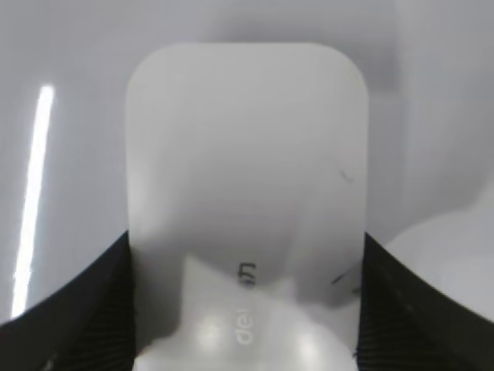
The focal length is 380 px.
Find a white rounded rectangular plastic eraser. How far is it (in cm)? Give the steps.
Pixel: (248, 133)
Edges: (129, 207), (364, 207)
Size in the image = 364 − 129 = 235 px
Actual size ≈ 6.0 cm
Distance = focal length × actual size / size in the image = 380 × 6.0 / 235 = 9.7 cm
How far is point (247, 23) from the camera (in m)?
0.13
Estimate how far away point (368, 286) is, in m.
0.10
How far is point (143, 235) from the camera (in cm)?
9.9
